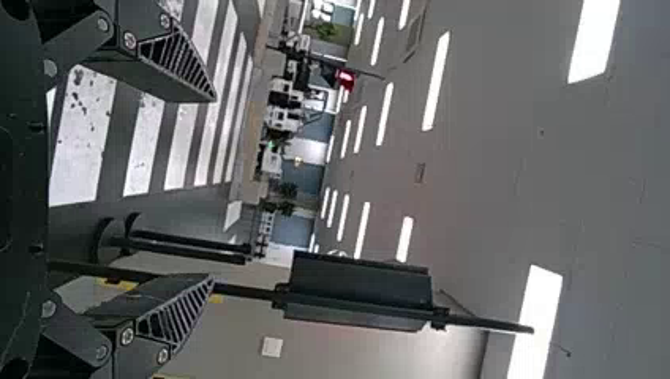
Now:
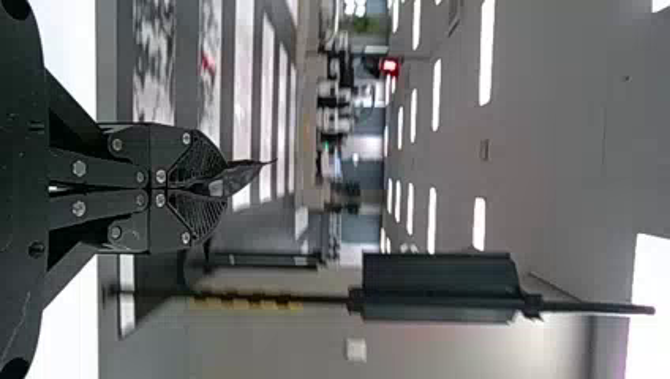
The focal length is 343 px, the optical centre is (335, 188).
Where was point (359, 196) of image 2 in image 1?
[295, 197]
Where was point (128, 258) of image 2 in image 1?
hidden
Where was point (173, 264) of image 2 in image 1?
[87, 239]
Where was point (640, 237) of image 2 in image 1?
[532, 268]
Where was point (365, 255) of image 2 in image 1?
[296, 253]
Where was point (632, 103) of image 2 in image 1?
[543, 154]
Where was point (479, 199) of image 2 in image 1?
[408, 218]
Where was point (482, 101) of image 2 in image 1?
[425, 128]
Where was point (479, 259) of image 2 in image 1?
[401, 272]
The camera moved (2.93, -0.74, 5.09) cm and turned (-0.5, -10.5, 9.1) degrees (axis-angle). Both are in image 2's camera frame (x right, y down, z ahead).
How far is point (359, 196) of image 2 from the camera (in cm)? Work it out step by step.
In image 1: (295, 197)
Lens distortion: small
Without the rotation = (295, 197) rotated by (0.5, 10.5, -9.1) degrees = (359, 195)
Disparity in y = 195 - 196 = -1 px, too small to triangulate
Depth by eye ≈ 1355.9 cm
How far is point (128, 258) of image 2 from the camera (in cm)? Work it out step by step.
In image 1: hidden, so can't triangulate
Depth by eye ≈ 169.4 cm
